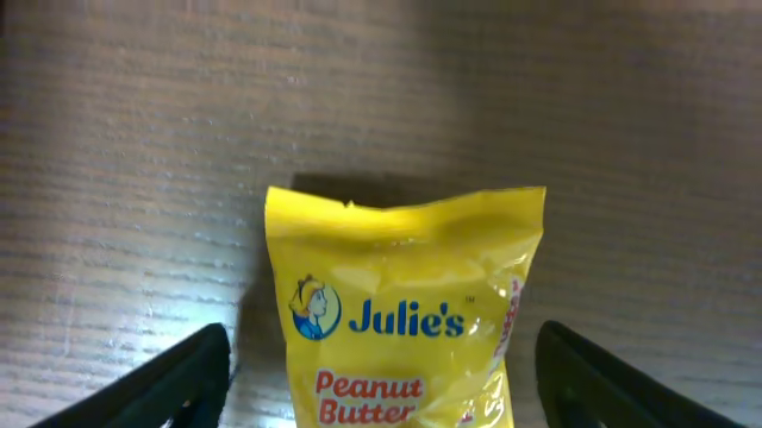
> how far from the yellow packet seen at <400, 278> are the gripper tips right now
24 mm
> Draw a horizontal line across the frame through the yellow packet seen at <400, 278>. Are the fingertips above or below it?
below
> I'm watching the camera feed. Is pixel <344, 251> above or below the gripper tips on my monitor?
above
